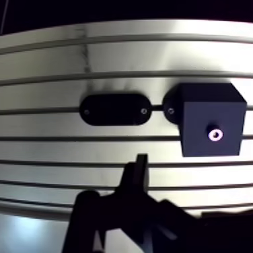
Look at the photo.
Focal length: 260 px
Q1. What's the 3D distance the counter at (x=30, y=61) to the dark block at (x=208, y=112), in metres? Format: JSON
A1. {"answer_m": 0.260}

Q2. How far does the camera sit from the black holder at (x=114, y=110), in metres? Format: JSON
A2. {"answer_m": 0.350}

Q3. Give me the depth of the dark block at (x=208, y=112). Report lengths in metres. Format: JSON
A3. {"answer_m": 0.295}

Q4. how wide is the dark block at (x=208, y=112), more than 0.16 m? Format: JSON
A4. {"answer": false}

